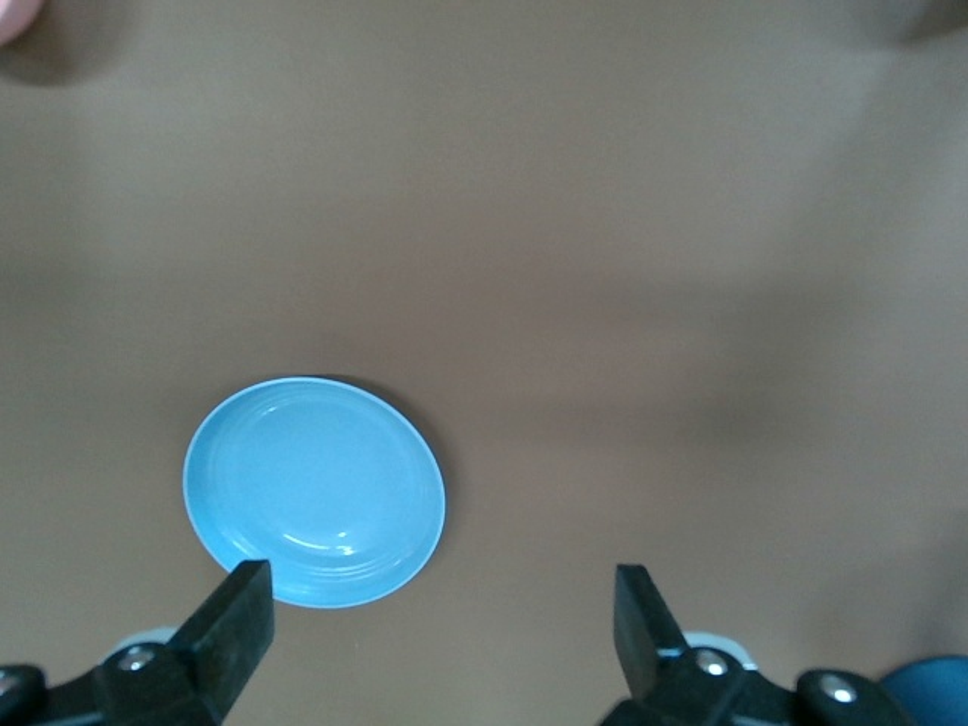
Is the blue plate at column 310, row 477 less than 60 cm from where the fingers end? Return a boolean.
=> True
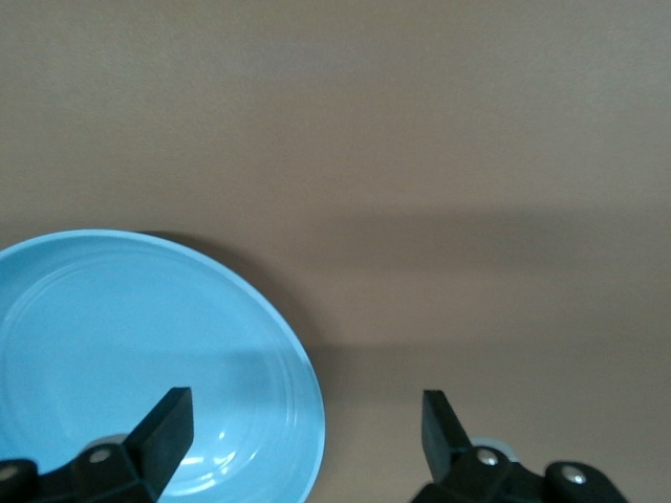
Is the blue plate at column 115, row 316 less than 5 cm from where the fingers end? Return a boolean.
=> False
